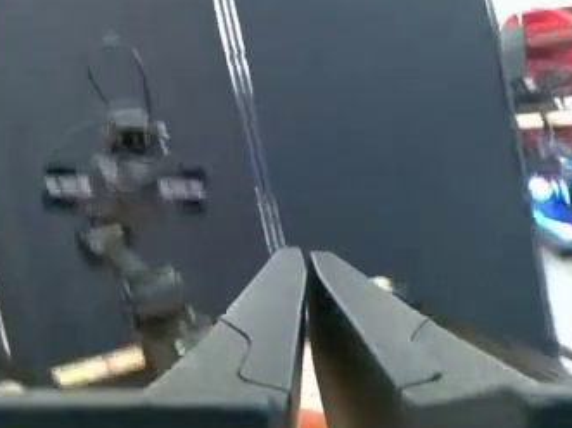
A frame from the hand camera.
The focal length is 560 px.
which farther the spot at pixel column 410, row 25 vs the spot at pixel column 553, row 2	The spot at pixel column 553, row 2.
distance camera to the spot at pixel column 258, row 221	5.0 feet.
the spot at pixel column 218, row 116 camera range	4.8 feet.
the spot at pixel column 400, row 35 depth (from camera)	5.2 feet.
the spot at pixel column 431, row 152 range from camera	5.4 feet.
